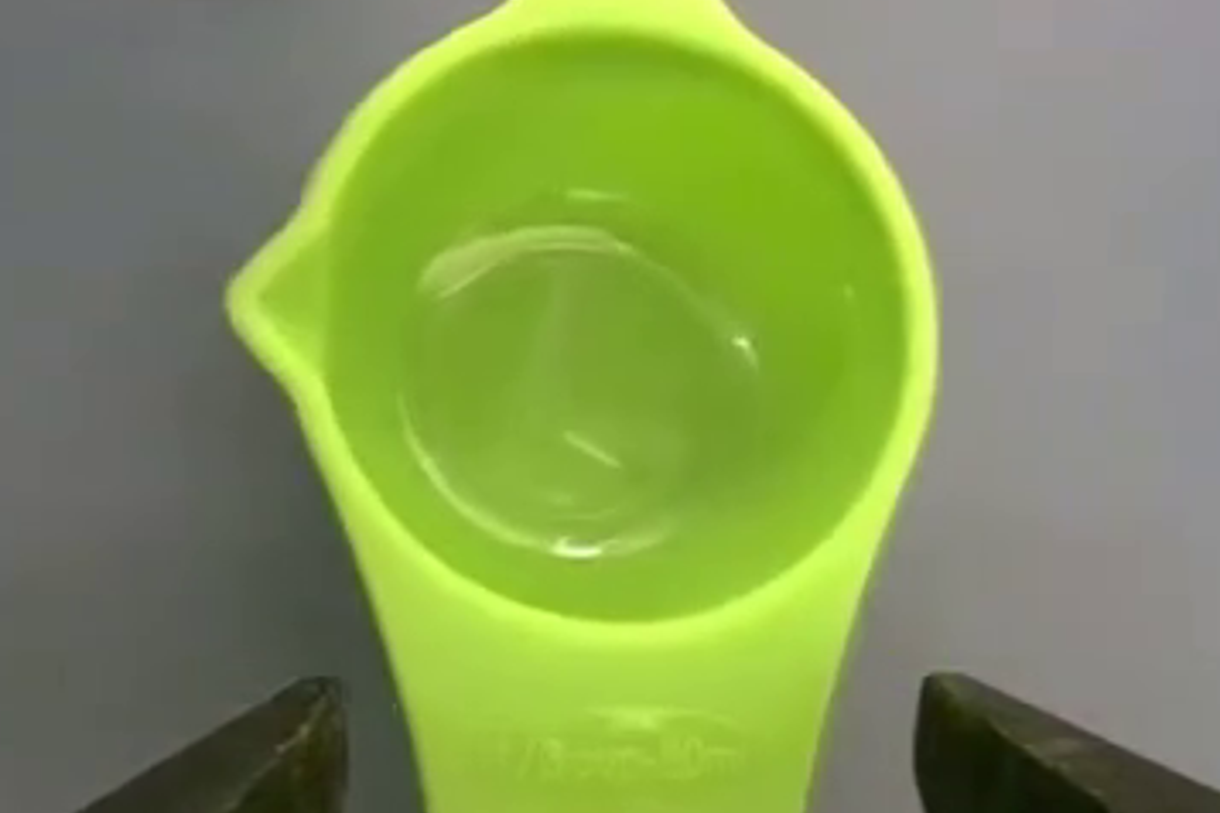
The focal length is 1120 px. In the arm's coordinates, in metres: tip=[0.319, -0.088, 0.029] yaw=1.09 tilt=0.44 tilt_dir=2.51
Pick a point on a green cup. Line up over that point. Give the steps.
Green cup: at (613, 384)
Spot straight below the gripper: (653, 744)
Offset right in the picture ≈ -0.002 m
Offset up in the picture ≈ 0.039 m
Picture right, in the arm's axes = (cos(yaw), sin(yaw)) = (cos(1.09), sin(1.09)) = (0.462, 0.887)
Picture up, in the arm's axes = (-sin(yaw), cos(yaw)) = (-0.887, 0.462)
Move = offset right * picture right + offset up * picture up = -0.002 * (0.462, 0.887) + 0.039 * (-0.887, 0.462) = (-0.036, 0.016) m
New position = tip + move = (0.319, -0.088) + (-0.036, 0.016) = (0.283, -0.072) m
Distance to move = sqrt((-0.036)^2 + 0.016^2) = 0.039 m
Already lined up (within 0.02 m)? 0.039 >= 0.02, so no
